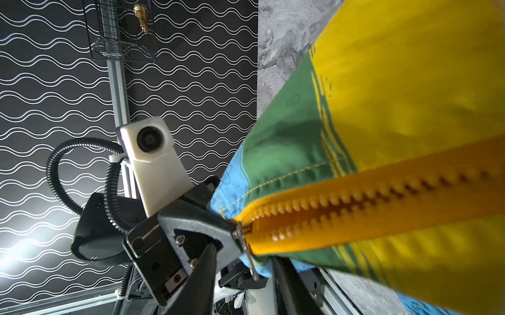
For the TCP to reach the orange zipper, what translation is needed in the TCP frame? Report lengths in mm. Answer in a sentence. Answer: The three-part move needed to put the fingertips on the orange zipper is 23 millimetres to the right, 31 millimetres up and 11 millimetres back.
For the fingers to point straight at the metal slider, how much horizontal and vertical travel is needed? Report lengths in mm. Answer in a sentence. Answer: Pointing the fingers straight at the metal slider calls for a shift of 2 millimetres to the left and 5 millimetres up.
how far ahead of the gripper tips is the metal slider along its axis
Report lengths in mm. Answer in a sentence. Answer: Moving straight along its axis, the tool tip reaches the level of the metal slider after 7 millimetres.
